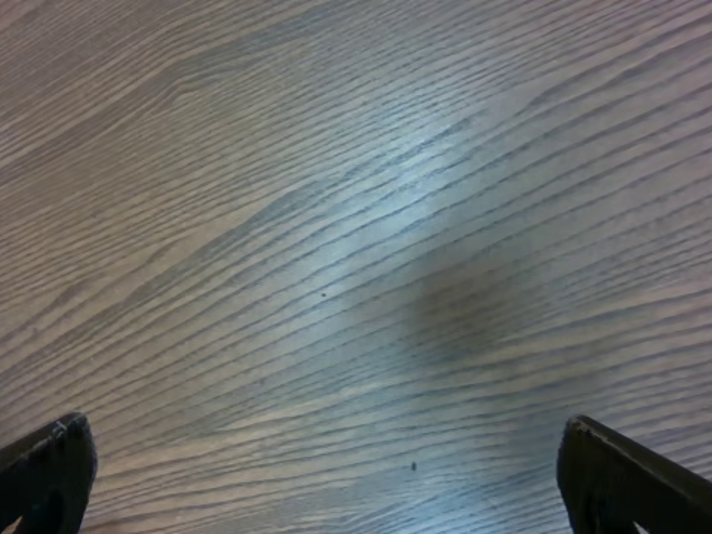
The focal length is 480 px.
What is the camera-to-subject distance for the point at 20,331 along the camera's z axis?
31.5 cm

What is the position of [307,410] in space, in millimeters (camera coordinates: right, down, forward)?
(-29, 86, 287)

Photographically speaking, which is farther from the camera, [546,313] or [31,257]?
[31,257]

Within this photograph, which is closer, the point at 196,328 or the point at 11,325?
the point at 196,328

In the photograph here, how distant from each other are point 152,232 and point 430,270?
0.174 meters

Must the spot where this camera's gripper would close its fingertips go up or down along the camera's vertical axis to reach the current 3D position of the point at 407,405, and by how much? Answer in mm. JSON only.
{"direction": "down", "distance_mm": 45}

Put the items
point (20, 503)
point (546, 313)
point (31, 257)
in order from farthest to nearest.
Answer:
point (31, 257)
point (546, 313)
point (20, 503)

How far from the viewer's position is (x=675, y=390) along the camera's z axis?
10.12 inches

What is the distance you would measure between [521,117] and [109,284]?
0.267 metres

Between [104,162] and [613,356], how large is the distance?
0.320 metres

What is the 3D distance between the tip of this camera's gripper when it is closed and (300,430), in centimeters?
20.6

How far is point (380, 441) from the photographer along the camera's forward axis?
282 mm

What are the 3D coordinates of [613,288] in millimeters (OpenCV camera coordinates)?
(133, 11, 258)

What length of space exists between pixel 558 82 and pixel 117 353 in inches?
12.05

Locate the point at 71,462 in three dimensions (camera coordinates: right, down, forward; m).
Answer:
(-0.052, 0.036, 0.084)

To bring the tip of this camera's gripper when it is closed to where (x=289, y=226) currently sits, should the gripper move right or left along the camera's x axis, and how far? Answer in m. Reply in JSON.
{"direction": "left", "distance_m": 0.033}

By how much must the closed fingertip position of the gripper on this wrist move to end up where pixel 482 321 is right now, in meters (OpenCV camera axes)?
(0.076, -0.005, 0.175)

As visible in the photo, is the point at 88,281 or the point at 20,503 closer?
the point at 20,503

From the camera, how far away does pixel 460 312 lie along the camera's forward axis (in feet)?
0.888

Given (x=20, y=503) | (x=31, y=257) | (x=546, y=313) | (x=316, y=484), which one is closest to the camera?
(x=20, y=503)

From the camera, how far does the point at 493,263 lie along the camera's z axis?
10.50 inches

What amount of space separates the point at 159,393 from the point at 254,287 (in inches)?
3.79

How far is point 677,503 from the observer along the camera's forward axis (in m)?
0.067

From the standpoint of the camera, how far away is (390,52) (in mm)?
268

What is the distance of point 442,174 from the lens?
0.878ft

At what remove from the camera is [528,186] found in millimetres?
262
